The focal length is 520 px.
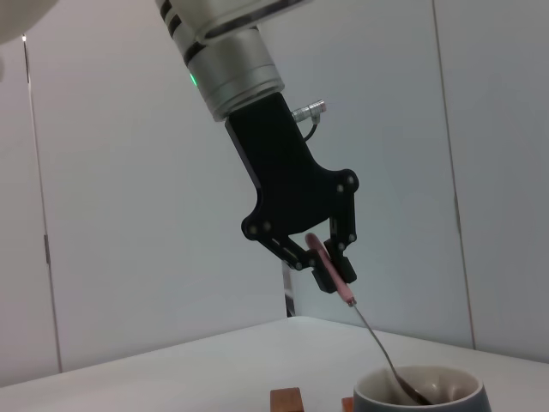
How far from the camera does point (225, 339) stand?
881 millimetres

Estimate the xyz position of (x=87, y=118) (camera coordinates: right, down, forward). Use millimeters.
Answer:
(-311, -143, 846)

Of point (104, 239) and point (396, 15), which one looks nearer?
point (396, 15)

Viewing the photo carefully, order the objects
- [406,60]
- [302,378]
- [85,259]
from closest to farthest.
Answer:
[302,378] → [406,60] → [85,259]

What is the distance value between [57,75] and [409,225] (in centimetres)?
59.1

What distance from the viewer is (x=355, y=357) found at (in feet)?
2.285

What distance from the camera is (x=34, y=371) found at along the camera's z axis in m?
0.777

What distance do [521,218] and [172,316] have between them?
1.873ft

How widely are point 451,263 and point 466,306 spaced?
0.057 m

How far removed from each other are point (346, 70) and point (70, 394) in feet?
2.007

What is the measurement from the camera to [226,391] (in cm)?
61.7

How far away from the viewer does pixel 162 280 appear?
34.89 inches

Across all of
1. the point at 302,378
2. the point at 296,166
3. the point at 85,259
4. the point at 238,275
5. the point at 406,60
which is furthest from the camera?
the point at 238,275

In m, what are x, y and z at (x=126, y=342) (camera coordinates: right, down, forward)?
(-0.249, 0.219, 0.848)

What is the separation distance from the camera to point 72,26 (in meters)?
0.843

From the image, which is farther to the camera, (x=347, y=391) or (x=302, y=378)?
(x=302, y=378)

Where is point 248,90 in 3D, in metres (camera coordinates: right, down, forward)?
(-0.020, -0.073, 0.324)

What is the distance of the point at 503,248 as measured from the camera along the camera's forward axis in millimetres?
619

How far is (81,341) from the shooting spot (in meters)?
0.815

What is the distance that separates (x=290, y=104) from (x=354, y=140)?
194 millimetres

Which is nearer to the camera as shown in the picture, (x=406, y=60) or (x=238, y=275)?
(x=406, y=60)

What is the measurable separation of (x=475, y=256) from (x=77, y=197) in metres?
0.597

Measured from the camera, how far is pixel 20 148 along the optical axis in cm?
79.4
